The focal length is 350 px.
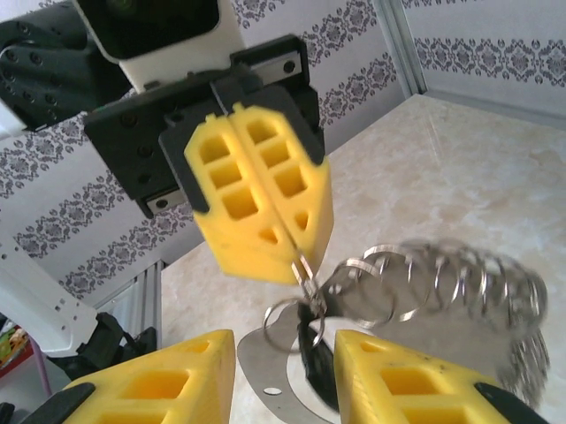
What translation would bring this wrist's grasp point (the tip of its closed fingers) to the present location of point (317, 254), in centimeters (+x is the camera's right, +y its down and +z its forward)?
(1.1, -2.2, 2.3)

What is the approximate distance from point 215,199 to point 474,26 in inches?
25.77

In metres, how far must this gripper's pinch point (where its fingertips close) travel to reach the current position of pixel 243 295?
0.508

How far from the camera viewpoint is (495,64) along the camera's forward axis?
586 mm

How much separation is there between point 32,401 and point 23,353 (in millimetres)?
203

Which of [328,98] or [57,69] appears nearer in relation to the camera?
[57,69]

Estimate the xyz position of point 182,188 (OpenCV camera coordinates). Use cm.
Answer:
(-3.4, -0.9, 11.9)

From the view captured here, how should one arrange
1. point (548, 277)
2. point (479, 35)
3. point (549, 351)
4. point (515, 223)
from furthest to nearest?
point (479, 35)
point (515, 223)
point (548, 277)
point (549, 351)

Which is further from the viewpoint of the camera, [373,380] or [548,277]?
[548,277]

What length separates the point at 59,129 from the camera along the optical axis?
2.132 ft

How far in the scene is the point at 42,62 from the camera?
0.193m

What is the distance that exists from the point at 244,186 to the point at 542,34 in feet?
1.902

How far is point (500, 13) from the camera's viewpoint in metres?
0.523

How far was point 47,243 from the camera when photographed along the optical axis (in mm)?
736

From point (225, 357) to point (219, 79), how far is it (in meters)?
0.107

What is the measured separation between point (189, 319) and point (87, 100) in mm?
486

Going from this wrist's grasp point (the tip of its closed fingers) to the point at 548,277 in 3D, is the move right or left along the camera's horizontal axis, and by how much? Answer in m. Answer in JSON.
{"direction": "right", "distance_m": 0.278}

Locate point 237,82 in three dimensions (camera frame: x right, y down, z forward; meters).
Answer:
(-0.018, -0.053, 0.139)

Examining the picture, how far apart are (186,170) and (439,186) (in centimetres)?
49.9

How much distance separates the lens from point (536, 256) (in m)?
0.383

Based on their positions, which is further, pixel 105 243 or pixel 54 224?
pixel 105 243

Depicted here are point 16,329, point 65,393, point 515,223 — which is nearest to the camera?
point 65,393

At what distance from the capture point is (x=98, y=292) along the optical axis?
2.698ft

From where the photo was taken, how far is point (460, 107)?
65.9 centimetres

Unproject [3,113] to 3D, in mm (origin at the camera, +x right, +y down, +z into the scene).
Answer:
(-179, -66, 221)

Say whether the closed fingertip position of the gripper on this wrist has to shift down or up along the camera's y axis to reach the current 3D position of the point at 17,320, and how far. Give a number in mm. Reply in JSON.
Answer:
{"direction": "down", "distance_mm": 90}

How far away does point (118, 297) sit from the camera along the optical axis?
2.626 feet
